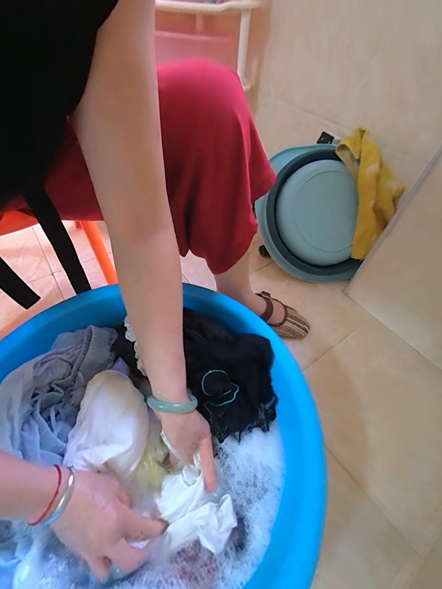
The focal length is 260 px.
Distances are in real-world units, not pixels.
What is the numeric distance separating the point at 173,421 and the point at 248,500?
0.153m

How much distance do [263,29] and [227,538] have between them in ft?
4.122

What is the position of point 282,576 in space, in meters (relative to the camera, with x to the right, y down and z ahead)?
(0.071, 0.324, 0.297)

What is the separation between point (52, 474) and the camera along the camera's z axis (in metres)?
0.296

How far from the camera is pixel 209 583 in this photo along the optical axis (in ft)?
0.984

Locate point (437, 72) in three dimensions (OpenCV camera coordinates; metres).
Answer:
(0.450, -0.462, 0.537)

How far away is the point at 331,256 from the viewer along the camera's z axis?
71.5 cm

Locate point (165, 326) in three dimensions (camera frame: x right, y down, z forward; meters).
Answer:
(-0.070, 0.039, 0.323)

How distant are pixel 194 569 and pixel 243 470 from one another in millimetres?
118

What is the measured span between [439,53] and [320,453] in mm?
812

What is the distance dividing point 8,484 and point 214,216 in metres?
0.384

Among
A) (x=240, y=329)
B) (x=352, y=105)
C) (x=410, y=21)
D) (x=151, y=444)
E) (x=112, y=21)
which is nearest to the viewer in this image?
(x=112, y=21)

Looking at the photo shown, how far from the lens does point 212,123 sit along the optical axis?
0.293m

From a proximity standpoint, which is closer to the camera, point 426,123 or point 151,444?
point 151,444

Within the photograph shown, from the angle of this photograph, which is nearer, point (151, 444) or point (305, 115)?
point (151, 444)

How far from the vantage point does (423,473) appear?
1.555 feet

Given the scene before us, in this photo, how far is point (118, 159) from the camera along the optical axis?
232mm

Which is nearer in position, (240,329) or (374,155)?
(240,329)

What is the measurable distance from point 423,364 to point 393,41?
751 mm

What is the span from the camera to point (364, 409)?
1.787ft

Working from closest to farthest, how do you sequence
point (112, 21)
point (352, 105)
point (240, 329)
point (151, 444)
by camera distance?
point (112, 21), point (151, 444), point (240, 329), point (352, 105)

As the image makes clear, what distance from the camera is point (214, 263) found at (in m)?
0.473

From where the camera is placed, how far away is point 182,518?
0.359m
